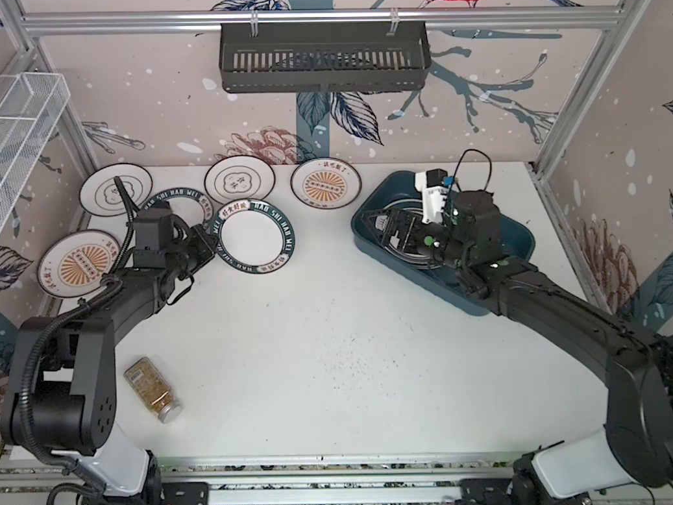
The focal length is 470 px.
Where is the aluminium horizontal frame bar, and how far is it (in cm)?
(28, 19), 93.5 cm
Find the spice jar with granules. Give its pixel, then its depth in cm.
(146, 378), 83.3 cm
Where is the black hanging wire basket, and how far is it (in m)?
(253, 58), 0.953 m
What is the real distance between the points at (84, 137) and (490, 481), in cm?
113.3
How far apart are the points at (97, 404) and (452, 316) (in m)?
0.717
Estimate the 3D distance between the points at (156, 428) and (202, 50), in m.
0.752
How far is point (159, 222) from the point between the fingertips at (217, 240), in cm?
22.3
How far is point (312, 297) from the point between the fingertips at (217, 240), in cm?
23.1
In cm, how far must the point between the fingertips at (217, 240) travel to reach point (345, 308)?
29.6
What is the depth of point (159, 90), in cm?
108.3
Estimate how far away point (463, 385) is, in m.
0.879
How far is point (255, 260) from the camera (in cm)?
96.0
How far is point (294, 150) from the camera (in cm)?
123.3
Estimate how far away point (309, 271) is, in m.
1.022
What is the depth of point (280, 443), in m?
0.808
